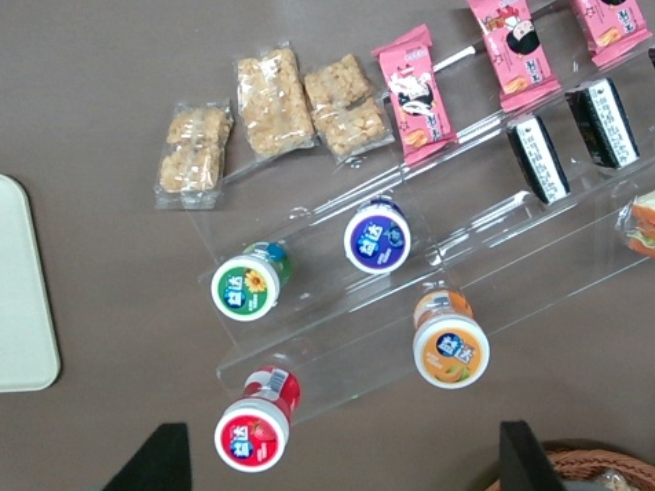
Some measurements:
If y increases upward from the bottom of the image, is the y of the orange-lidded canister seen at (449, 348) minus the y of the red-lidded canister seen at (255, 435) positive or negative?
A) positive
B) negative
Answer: A) positive
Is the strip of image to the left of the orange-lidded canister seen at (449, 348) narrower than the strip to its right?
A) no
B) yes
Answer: A) no
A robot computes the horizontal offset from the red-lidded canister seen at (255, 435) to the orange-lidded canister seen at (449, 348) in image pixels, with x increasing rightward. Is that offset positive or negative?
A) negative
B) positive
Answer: B) positive
